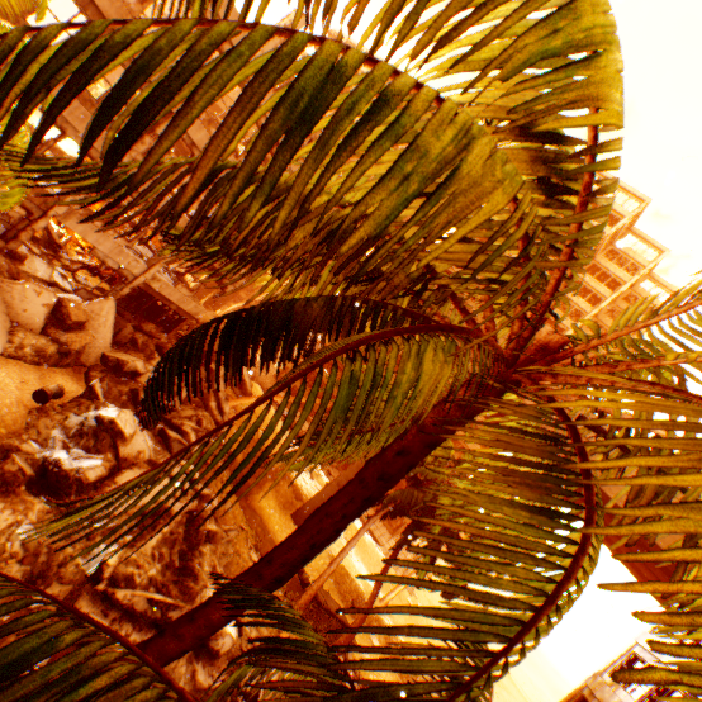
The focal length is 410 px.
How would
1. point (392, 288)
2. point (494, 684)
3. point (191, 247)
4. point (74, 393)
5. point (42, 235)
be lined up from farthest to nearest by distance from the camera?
point (494, 684)
point (42, 235)
point (74, 393)
point (191, 247)
point (392, 288)

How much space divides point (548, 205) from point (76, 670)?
3.51m

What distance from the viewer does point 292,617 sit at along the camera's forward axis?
6.66 feet

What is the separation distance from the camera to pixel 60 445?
38.7 feet

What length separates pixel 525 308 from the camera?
2356 mm

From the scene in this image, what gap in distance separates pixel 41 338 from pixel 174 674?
38.0 feet

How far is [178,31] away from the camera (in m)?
1.42

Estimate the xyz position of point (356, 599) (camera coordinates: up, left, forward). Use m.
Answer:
(-17.45, -0.33, 29.12)

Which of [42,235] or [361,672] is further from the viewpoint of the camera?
[361,672]

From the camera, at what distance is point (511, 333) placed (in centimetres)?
308

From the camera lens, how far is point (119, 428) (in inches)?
515

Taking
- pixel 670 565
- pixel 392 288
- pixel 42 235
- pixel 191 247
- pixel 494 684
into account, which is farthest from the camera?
pixel 494 684

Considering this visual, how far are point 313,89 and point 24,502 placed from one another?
41.4 ft

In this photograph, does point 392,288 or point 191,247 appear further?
point 191,247

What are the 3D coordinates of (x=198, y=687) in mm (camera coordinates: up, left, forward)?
(-8855, 4046, 10784)

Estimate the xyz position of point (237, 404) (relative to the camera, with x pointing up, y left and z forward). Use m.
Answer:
(-3.62, 7.72, 27.22)

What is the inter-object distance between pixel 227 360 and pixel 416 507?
20.0 metres

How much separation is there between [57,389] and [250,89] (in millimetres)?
15257

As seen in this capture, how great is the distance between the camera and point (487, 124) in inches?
128

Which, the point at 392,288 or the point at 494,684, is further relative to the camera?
the point at 494,684

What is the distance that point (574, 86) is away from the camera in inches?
73.9

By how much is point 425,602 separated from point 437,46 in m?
50.9

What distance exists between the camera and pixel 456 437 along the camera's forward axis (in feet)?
7.79
